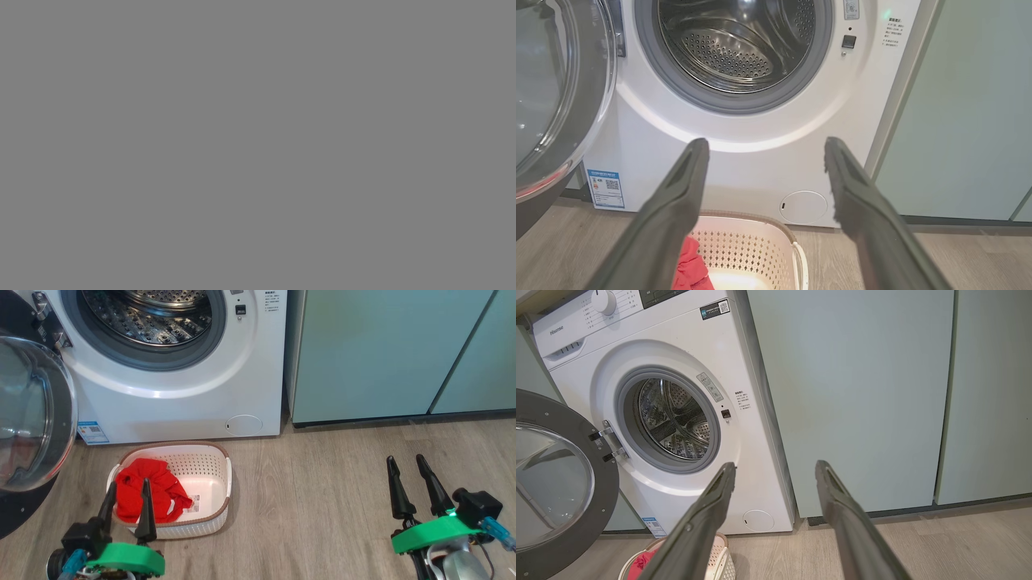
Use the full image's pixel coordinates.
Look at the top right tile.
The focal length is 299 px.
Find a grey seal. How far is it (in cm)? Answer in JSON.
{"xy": [734, 105], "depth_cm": 58.8}
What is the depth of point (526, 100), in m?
0.35
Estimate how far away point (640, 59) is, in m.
0.53
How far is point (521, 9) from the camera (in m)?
0.32
